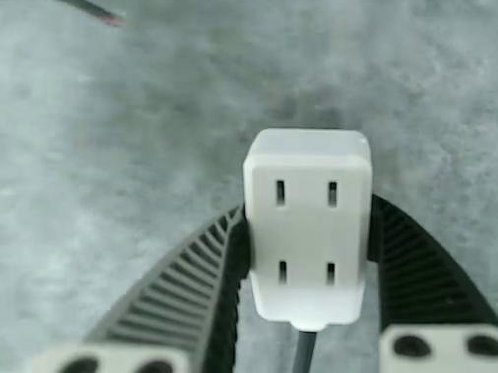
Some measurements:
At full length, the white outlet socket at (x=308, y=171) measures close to 2.2 inches.
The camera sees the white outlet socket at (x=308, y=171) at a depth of 4.2 inches.
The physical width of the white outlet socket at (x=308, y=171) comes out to 1.2 inches.
